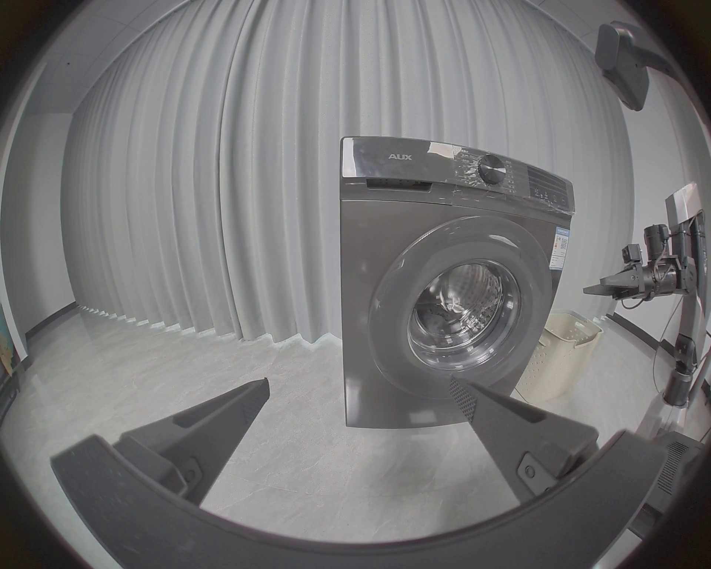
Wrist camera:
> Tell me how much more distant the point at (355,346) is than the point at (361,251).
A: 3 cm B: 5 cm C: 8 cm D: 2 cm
C: 8 cm
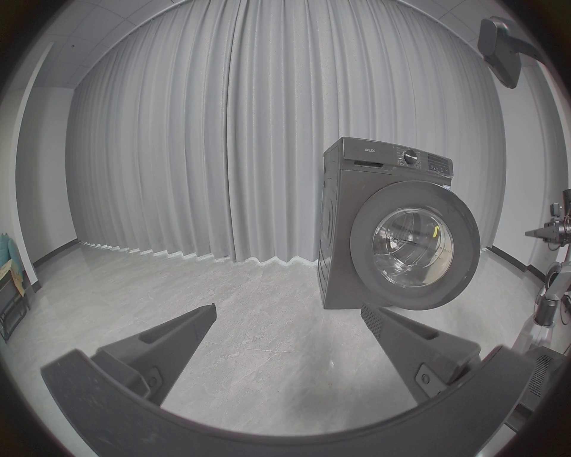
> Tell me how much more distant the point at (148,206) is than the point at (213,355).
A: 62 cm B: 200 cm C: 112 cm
A: 62 cm
